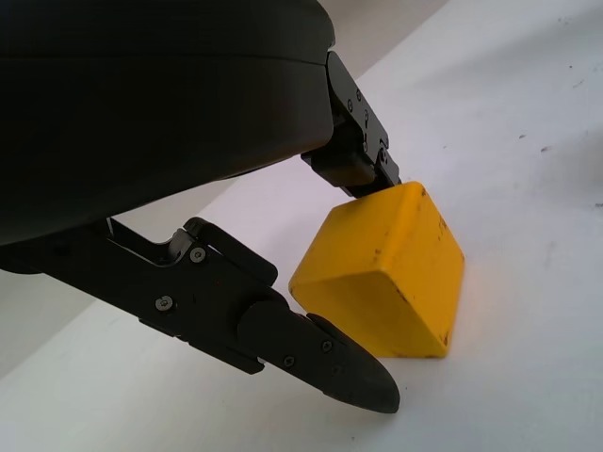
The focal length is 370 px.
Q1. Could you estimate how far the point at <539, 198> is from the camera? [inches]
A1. 6.9

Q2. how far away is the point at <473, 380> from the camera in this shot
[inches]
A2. 5.1

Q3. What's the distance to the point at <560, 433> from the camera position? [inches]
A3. 4.1

